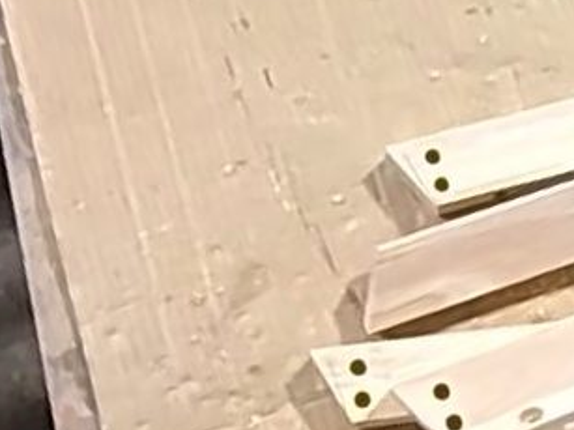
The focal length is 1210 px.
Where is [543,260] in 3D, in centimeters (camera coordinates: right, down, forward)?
(14.6, 2.6, 68.2)

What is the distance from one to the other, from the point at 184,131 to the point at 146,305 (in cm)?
10.7

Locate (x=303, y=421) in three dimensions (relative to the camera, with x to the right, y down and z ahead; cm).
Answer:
(1.0, 11.8, 69.8)

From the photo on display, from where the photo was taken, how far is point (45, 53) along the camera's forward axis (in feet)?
2.473

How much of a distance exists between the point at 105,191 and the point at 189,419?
0.144 metres

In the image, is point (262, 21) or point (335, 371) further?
point (262, 21)

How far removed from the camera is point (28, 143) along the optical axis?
0.749 m

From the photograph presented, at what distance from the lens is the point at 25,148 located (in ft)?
2.460

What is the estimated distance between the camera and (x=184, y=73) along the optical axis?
0.749 m

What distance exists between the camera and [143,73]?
2.457 ft

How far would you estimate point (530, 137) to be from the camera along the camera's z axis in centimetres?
70.9

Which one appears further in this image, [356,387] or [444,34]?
[444,34]

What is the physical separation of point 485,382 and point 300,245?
13.9 centimetres

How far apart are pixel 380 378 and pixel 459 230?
94 millimetres

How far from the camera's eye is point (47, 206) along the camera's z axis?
739 millimetres

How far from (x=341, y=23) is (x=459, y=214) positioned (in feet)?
0.480

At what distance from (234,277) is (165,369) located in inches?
2.56

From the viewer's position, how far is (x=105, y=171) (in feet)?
2.412

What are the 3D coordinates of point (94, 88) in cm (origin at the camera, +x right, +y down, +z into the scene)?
(-11.7, -7.7, 74.6)

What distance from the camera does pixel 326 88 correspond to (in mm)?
744
